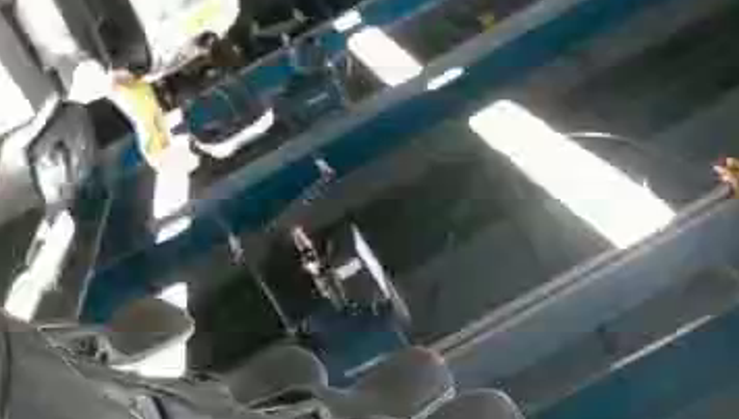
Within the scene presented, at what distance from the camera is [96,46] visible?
1928mm

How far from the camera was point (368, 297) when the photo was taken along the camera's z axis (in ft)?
8.27

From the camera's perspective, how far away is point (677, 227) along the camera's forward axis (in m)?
2.48

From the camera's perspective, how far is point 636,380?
7.546 feet

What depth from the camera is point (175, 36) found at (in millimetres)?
1928
